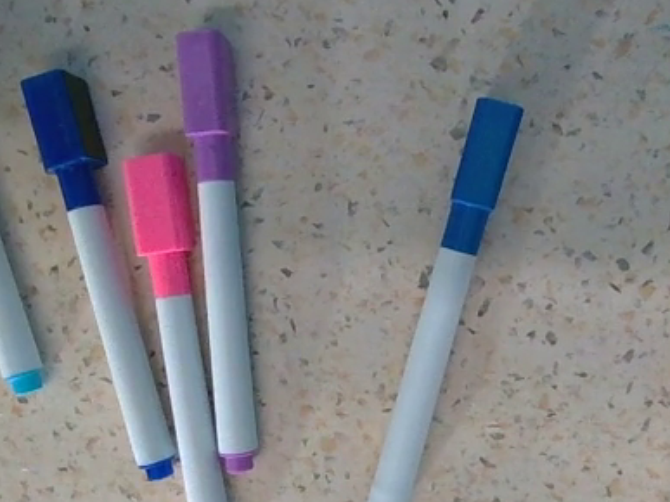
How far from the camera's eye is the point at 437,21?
0.554ft

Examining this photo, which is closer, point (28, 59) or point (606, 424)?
point (606, 424)

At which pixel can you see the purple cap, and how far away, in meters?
[208, 102], 0.165 meters

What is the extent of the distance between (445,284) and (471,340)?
0.059 ft

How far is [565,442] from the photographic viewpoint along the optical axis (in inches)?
6.39

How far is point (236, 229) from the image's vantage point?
16.9 centimetres

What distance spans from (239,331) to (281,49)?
2.79 inches

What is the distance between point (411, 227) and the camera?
16.9cm

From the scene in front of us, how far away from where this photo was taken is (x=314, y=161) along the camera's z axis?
173 mm

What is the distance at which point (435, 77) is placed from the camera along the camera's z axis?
169 millimetres

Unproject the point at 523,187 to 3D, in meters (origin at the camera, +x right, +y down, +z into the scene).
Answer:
(0.046, -0.015, 0.165)

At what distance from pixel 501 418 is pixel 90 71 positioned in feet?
0.451

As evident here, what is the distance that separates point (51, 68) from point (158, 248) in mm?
58

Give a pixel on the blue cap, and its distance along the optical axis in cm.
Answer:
[482,168], 15.4 cm

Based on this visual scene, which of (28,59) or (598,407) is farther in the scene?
(28,59)

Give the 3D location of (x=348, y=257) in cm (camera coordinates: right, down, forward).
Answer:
(0.4, 0.2, 17.1)

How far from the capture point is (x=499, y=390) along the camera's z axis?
0.541 ft

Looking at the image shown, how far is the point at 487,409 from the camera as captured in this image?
0.542ft
